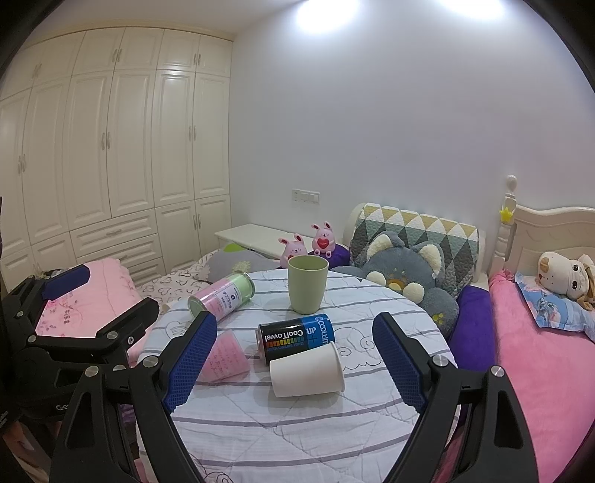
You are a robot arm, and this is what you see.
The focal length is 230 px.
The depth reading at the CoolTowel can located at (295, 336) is 12.5 inches.
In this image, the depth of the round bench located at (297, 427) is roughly 8.7 inches.
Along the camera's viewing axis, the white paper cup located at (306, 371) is 10.0 inches out.
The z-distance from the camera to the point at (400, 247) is 37.8 inches.
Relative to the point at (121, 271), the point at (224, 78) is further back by 26.8 inches.
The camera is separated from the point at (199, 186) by 76.4 inches.
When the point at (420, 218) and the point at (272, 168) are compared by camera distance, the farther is the point at (272, 168).
